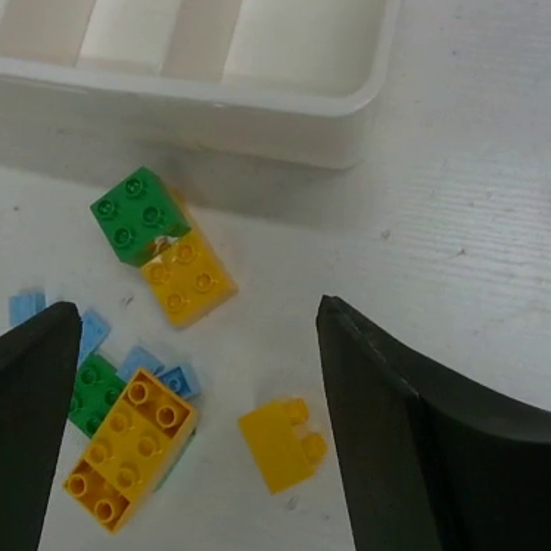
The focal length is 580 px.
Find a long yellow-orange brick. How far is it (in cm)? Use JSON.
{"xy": [130, 451], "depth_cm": 24.5}
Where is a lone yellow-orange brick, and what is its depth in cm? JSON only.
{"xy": [282, 442], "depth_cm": 22.9}
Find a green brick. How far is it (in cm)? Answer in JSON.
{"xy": [139, 215], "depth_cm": 25.4}
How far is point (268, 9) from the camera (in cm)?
29.4
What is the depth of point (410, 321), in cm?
25.0
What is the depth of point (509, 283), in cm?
24.1
